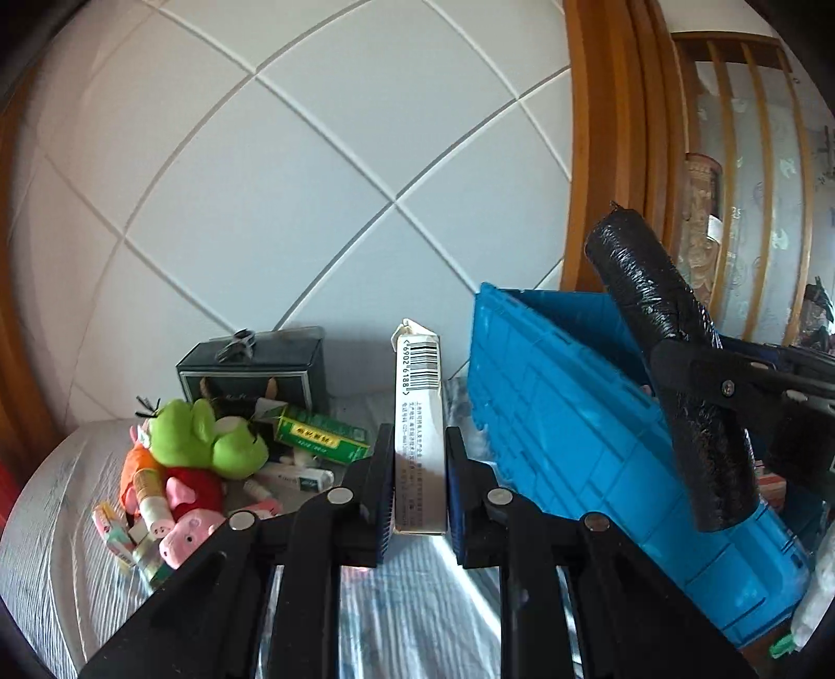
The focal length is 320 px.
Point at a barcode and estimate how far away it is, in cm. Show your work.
Location: (425, 364)
Opposite edges: (423, 342), (423, 389)
Apparent span = 389 − 342 = 47 px
True span ≈ 1.6 cm
Depth = focal length × true span ÷ apparent span = 320 × 1.6 ÷ 47 = 10.9 cm
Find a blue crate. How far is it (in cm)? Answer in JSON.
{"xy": [574, 418], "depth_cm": 27.2}
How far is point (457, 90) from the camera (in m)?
0.516
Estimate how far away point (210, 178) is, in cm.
44.8
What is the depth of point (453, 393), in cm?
73.4
